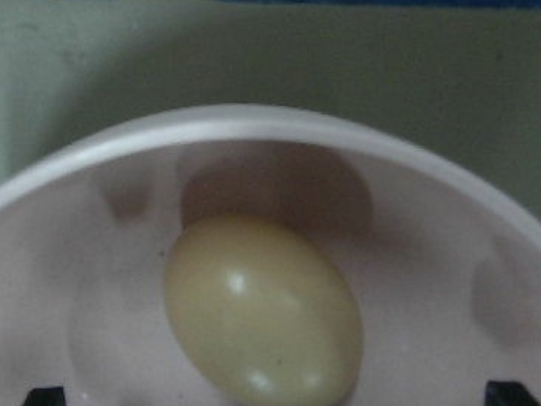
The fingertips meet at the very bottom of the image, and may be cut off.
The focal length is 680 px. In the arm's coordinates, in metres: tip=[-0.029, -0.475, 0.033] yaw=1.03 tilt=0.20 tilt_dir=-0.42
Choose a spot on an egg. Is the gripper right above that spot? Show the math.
Egg: at (263, 314)
Spot straight below the gripper: (268, 393)
Offset right in the picture ≈ -0.001 m
Offset up in the picture ≈ 0.021 m
Picture right, in the arm's axes = (cos(yaw), sin(yaw)) = (cos(1.03), sin(1.03)) = (0.515, 0.857)
Picture up, in the arm's axes = (-sin(yaw), cos(yaw)) = (-0.857, 0.515)
Move = offset right × picture right + offset up × picture up = -0.001 × (0.515, 0.857) + 0.021 × (-0.857, 0.515) = (-0.019, 0.010) m
Goal = tip + move = (-0.029, -0.475) + (-0.019, 0.010) = (-0.048, -0.465) m
Length of the move = √((-0.019)² + 0.010²) = 0.021 m
Lined up (within 0.02 m)? 0.021 ≥ 0.02, so no
